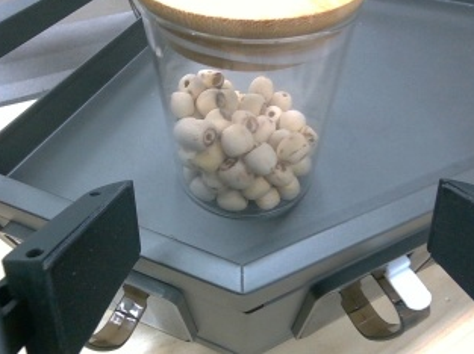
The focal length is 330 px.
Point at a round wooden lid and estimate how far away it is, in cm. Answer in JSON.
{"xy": [294, 17], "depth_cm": 8.2}
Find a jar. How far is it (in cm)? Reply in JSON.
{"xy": [247, 47], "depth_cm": 8.8}
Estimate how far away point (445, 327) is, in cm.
22.9
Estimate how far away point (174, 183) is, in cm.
15.2
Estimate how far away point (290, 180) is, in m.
0.128
